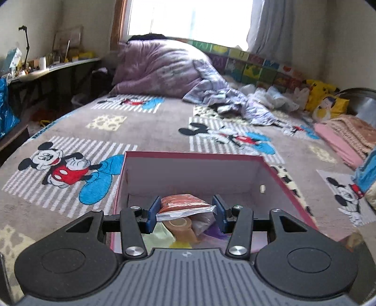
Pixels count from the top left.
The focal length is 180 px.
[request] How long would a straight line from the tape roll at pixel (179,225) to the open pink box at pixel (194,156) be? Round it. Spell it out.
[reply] Thirteen centimetres
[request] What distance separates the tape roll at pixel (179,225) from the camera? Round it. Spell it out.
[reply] Twenty-five centimetres
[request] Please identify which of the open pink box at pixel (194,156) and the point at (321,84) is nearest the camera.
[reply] The open pink box at pixel (194,156)
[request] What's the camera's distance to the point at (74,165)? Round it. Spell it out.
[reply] Thirty-nine centimetres
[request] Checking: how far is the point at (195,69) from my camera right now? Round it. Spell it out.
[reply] One hundred five centimetres
